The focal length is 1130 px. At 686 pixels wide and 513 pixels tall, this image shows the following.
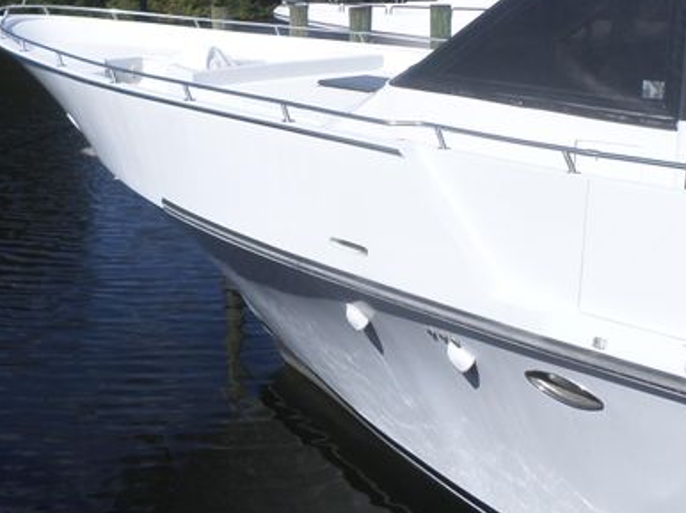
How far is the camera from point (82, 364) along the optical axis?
26.5ft

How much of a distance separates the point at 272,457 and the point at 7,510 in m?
1.55

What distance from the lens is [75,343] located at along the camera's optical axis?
8.49 meters

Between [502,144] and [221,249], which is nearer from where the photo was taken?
[502,144]

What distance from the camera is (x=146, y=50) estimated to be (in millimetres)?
8898

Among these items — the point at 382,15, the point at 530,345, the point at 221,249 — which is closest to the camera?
the point at 530,345

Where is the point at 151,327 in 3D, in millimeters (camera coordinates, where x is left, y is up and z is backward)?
(1489, -551, -8842)

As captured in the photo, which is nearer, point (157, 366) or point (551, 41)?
point (551, 41)

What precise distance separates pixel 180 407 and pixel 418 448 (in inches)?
93.4

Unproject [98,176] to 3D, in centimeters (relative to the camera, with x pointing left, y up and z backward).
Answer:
(306, 100, -1414)

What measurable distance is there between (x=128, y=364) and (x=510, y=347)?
432cm

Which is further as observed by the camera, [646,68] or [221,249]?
[221,249]

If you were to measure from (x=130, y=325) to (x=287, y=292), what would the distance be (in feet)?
11.6

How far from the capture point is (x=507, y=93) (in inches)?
193

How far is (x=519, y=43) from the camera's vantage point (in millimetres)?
4875

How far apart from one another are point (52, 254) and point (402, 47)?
4.46 m

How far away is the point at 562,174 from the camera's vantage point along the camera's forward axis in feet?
13.8

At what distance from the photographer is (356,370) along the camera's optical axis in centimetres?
571

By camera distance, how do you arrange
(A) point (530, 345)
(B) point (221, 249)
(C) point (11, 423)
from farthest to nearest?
(C) point (11, 423), (B) point (221, 249), (A) point (530, 345)

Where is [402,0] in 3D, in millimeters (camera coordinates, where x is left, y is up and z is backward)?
(-1113, 4790, -20903)

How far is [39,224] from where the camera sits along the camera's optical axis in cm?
1197

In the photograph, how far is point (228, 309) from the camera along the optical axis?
830cm

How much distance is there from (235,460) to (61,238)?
17.2ft
